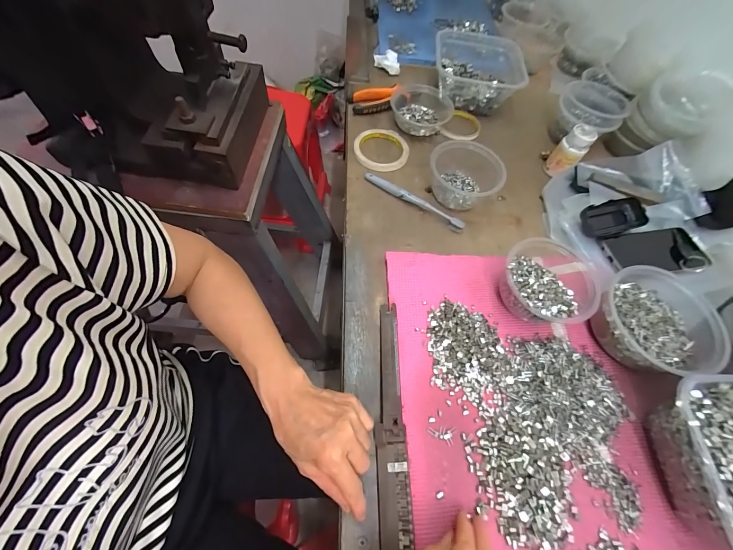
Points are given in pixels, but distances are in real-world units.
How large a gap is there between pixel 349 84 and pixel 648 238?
0.598 metres

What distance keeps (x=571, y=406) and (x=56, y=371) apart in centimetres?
47.0

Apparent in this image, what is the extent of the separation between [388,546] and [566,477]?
0.202m

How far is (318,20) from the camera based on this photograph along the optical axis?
793mm

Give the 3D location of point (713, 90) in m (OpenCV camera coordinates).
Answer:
(0.563, -0.299, 0.501)

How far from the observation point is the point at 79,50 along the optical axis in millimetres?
395

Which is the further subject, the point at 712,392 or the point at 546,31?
the point at 546,31

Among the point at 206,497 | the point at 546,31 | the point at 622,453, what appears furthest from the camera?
the point at 546,31

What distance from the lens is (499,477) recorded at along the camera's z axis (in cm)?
32.3

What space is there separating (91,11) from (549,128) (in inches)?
28.59

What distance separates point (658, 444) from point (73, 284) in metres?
0.568

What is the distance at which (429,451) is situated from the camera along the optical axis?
334 millimetres

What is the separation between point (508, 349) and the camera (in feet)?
1.291

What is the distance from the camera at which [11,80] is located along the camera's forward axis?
432mm

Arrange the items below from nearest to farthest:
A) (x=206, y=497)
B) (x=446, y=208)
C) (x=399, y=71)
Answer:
(x=206, y=497) < (x=446, y=208) < (x=399, y=71)

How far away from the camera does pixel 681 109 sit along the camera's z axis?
525 millimetres

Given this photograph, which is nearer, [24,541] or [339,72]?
[24,541]

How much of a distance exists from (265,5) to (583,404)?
1.120m

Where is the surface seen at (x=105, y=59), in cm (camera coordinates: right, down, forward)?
(-34.2, -28.3, 40.5)

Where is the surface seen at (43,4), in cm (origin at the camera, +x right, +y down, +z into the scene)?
(-36.7, -30.7, 35.0)

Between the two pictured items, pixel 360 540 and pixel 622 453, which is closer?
pixel 360 540

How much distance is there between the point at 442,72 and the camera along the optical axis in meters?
0.586

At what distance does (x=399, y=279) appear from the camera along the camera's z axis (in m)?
0.425
